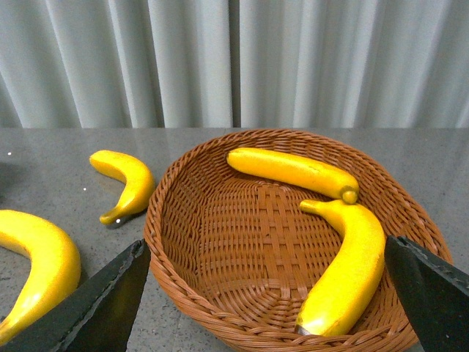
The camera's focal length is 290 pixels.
In this view, is the banana @ column 315, row 175 located to the left of the fingertips? Answer: No
To reach the brown woven wicker basket @ column 239, row 257, does the banana @ column 315, row 175 need to go left or right, judging by the image? Answer: Left
Would a 30 cm advance of the gripper leave its fingertips short of the spot where they're even with the banana @ column 315, row 175? Answer: No
